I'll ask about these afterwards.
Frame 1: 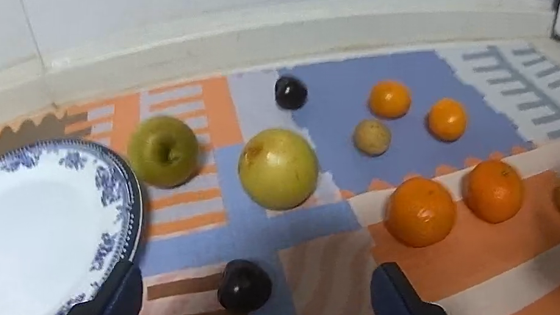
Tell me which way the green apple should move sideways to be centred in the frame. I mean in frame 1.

right

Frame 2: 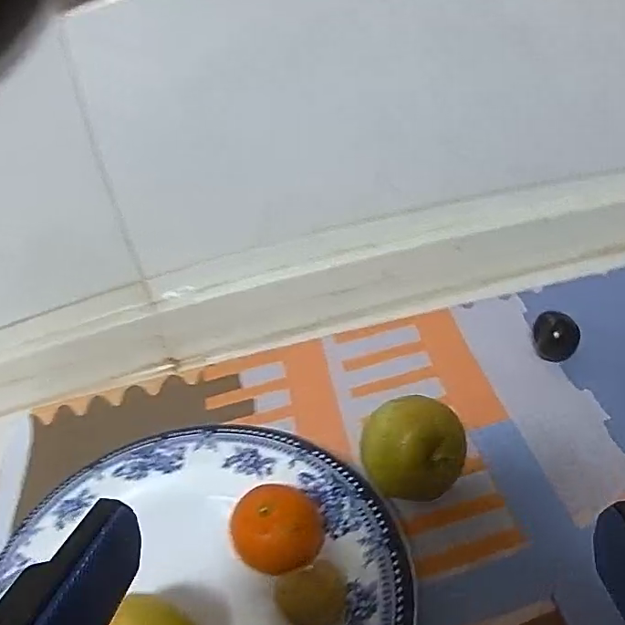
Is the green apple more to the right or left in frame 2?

right

